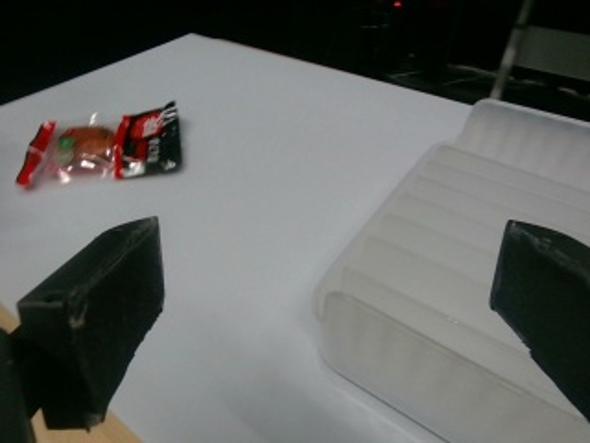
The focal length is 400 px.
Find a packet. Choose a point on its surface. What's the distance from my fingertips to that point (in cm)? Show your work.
Where the fingertips would meet: at (318, 252), depth: about 11.2 cm
Packet: at (126, 146), depth: about 41.9 cm
Forward = object depth - fingertip depth = 41.9 - 11.2 = 30.7 cm
Right of the fingertips: about -17.6 cm
Down from the fingertips: about -8.8 cm
Total distance = sqrt(forward^2 + right^2 + down^2) = sqrt(30.7^2 + (-17.6)^2 + (-8.8)^2) = 36.5 cm
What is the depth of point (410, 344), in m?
0.172
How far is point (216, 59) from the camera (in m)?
0.629
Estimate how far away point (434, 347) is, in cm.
16.4
